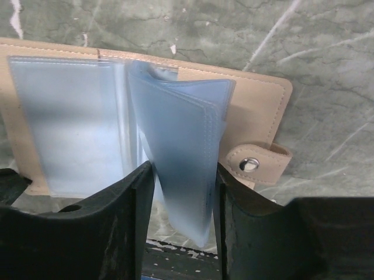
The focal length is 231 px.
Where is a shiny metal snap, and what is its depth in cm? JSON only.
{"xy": [251, 164], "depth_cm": 14.8}
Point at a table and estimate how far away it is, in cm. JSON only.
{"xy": [327, 70], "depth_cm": 11.6}
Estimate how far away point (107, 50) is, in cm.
12.3
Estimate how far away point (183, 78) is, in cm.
12.6
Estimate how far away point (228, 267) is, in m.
0.10
